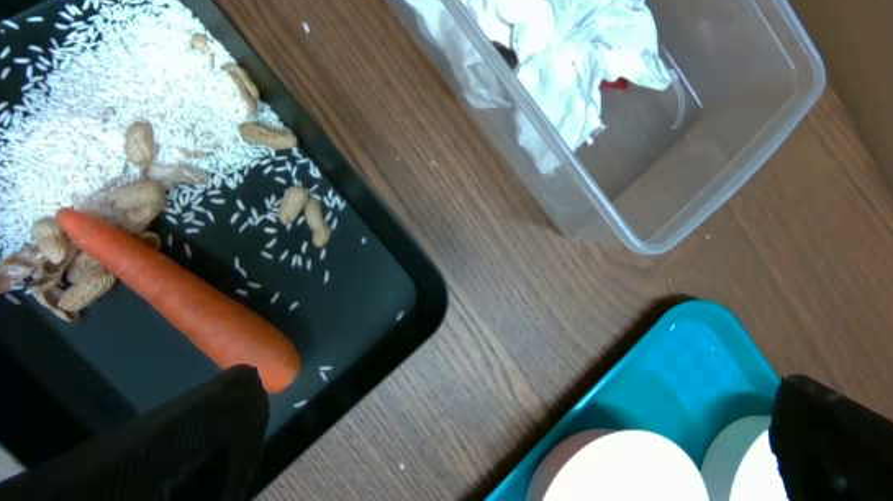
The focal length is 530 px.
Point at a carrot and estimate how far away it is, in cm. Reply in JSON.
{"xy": [233, 336], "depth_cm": 26.4}
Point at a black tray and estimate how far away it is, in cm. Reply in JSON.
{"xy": [87, 372], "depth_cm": 26.3}
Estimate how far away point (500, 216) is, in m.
0.353
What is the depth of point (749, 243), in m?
0.428
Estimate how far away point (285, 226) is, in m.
0.302
